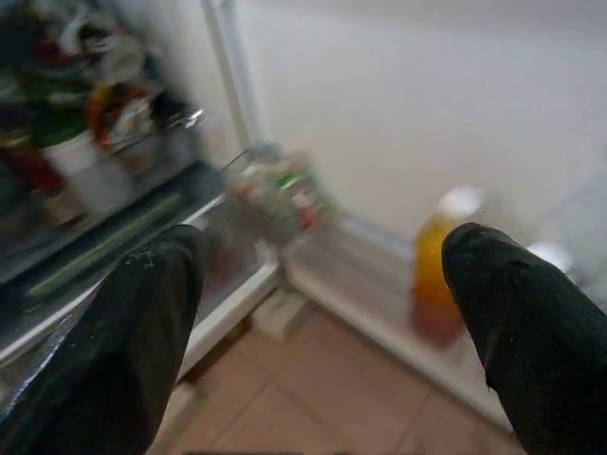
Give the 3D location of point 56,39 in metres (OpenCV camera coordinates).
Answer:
(-0.433, -0.323, 0.674)

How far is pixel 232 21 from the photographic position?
0.518 metres

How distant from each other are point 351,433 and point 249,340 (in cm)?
31.5

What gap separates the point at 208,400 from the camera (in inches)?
34.16

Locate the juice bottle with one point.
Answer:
[437,276]

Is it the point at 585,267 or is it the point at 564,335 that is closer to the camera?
the point at 564,335

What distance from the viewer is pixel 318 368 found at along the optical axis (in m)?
0.884

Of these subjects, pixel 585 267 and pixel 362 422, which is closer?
pixel 585 267

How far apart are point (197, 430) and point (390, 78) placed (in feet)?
2.627

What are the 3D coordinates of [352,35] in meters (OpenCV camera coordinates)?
(0.048, -0.195, 0.398)

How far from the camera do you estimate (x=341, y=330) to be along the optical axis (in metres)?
0.935

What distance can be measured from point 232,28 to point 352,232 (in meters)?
0.326

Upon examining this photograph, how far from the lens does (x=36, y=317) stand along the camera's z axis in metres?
0.601

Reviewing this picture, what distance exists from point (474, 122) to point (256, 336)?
2.484 ft

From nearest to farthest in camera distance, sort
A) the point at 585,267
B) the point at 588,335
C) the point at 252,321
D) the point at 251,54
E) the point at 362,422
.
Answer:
the point at 588,335
the point at 585,267
the point at 251,54
the point at 362,422
the point at 252,321

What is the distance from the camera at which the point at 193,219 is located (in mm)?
724

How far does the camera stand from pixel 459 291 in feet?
0.308

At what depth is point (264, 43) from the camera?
1.647 ft
